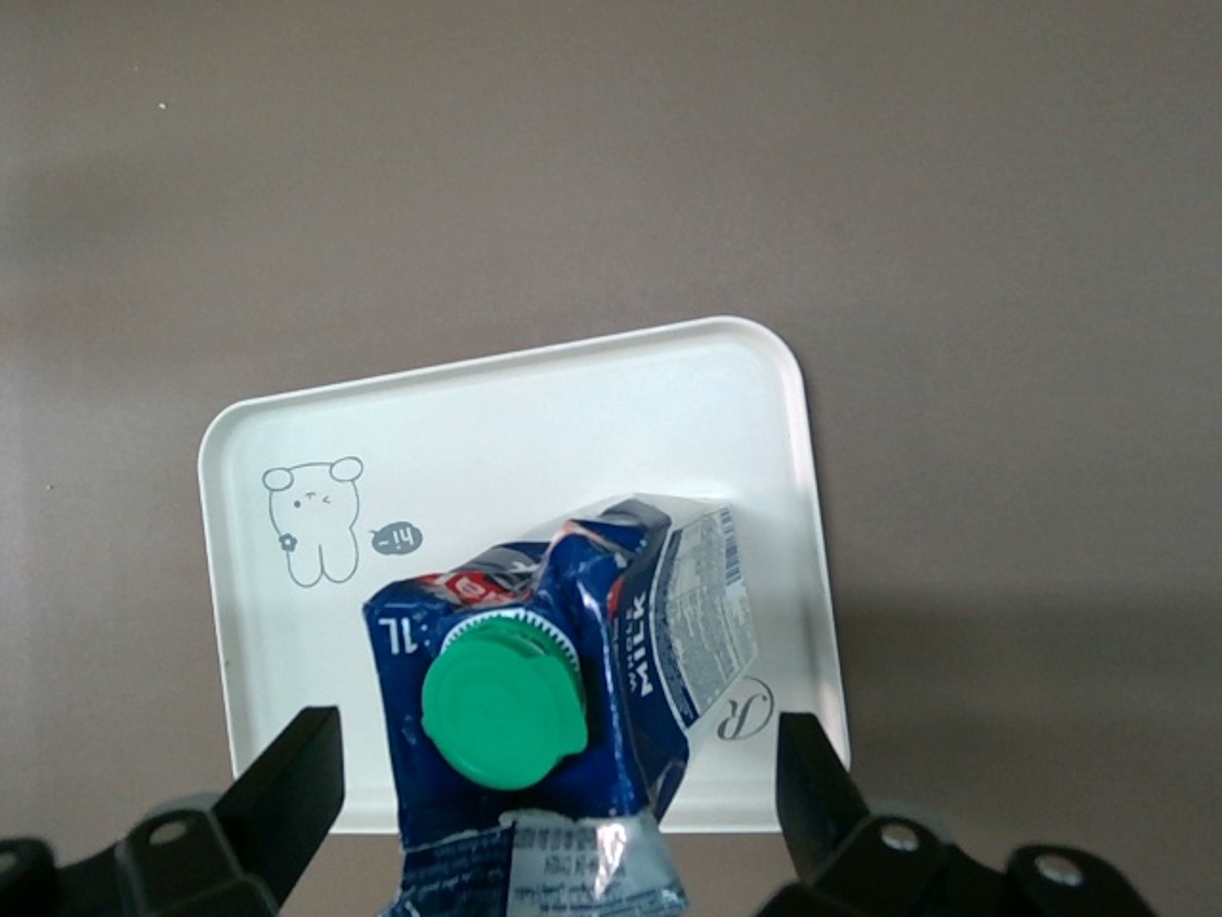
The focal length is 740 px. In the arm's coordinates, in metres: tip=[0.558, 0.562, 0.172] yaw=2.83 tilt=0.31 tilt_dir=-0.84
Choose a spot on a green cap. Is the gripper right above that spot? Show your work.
Green cap: pixel (503, 698)
Going straight down, the gripper lands at: (567, 730)
Offset right in the image ≈ -0.003 m
Offset up in the image ≈ 0.014 m
Image right, in the arm's axes = (cos(yaw), sin(yaw)) = (cos(2.83), sin(2.83)) = (-0.952, 0.307)
Image up, in the arm's axes = (-sin(yaw), cos(yaw)) = (-0.307, -0.952)
Move = offset right * image right + offset up * image up = -0.003 * (-0.952, 0.307) + 0.014 * (-0.307, -0.952) = (-0.001, -0.014) m
Target = tip + move = (0.558, 0.562) + (-0.001, -0.014) = (0.557, 0.548) m
Length of the move = sqrt((-0.001)^2 + (-0.014)^2) = 0.014 m
Lined up (within 0.02 m)? 0.014 < 0.02, so yes
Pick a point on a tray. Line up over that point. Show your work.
Tray: pixel (413, 469)
Going straight down, the gripper lands at: (567, 730)
Offset right in the image ≈ -0.136 m
Offset up in the image ≈ 0.064 m
Image right, in the arm's axes = (cos(yaw), sin(yaw)) = (cos(2.83), sin(2.83)) = (-0.952, 0.307)
Image up, in the arm's axes = (-sin(yaw), cos(yaw)) = (-0.307, -0.952)
Move = offset right * image right + offset up * image up = -0.136 * (-0.952, 0.307) + 0.064 * (-0.307, -0.952) = (0.110, -0.103) m
Target = tip + move = (0.558, 0.562) + (0.110, -0.103) = (0.668, 0.459) m
Length of the move = sqrt(0.110^2 + (-0.103)^2) = 0.151 m
Lined up to begin with (within 0.02 m)? 0.151 >= 0.02, so no
